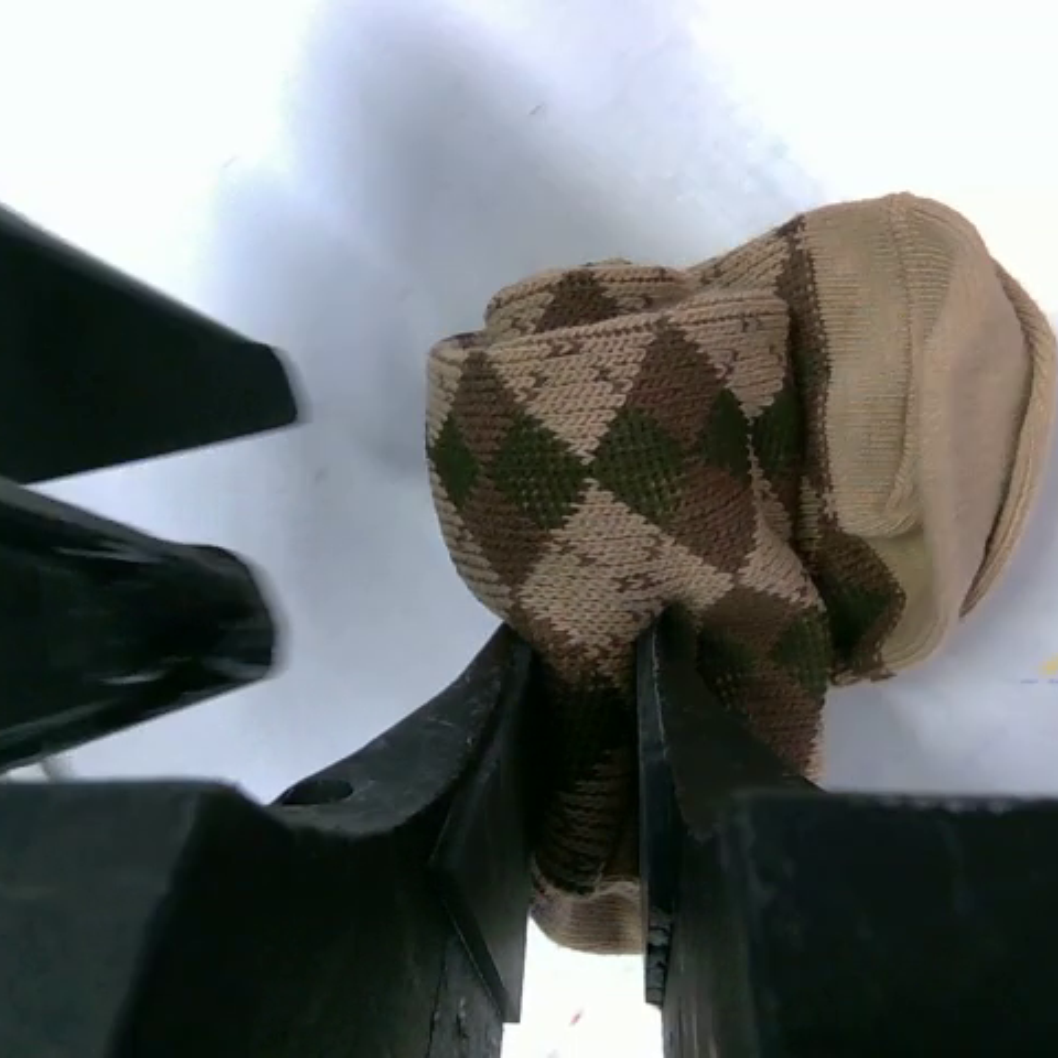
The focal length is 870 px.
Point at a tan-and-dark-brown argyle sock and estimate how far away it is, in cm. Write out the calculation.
Location: (779, 439)
Edges: (516, 629), (1028, 506)
Apparent size = √((1028 - 516)² + (629 - 506)²) = 527 px
Actual size ≈ 7.4 cm
Depth = focal length · actual size / apparent size = 870 · 7.4 / 527 = 12.2 cm
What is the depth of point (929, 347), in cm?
11.2
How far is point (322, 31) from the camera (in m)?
0.190
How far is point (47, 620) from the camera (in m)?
0.075
